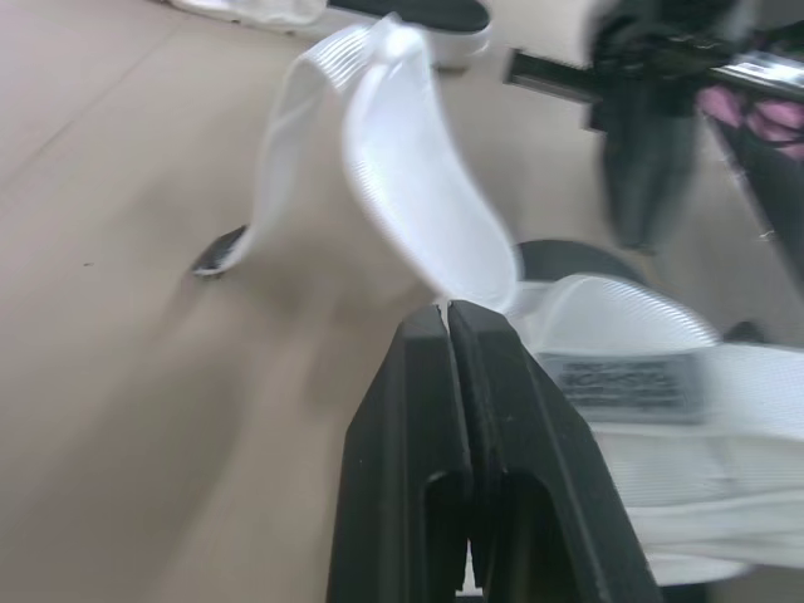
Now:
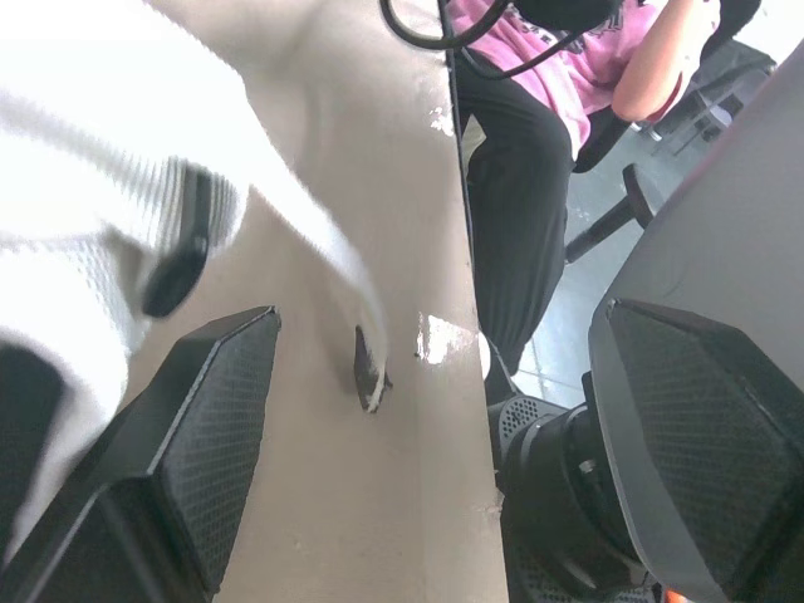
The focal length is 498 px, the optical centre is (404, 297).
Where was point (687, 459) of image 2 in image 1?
on the gripper
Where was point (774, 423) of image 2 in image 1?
on the gripper
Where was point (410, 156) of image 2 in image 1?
[763, 277]
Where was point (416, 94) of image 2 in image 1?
[735, 209]
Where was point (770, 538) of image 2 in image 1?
on the gripper
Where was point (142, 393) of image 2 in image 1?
on the gripper
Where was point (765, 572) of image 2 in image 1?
on the gripper
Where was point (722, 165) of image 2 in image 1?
out of view
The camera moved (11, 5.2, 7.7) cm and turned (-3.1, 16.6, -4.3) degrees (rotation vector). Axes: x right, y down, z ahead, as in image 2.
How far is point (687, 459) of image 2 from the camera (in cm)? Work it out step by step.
Match in image 1: it moves with the camera, so can't triangulate
Estimated depth ≈ 7.7 cm
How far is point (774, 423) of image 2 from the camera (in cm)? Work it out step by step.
Match in image 1: it moves with the camera, so can't triangulate
Estimated depth ≈ 6.0 cm
